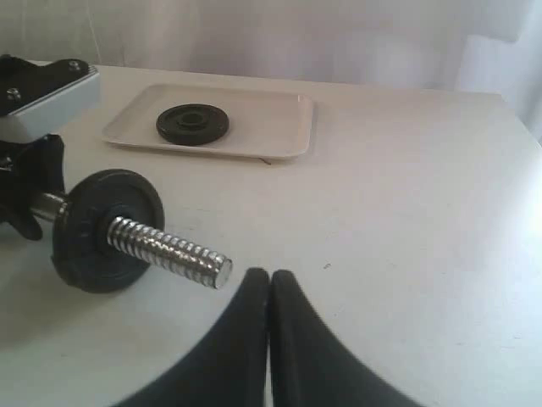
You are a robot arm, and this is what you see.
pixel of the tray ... (x=292, y=127)
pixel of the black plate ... (x=192, y=125)
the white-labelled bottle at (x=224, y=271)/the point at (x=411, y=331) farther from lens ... No white-labelled bottle in view.
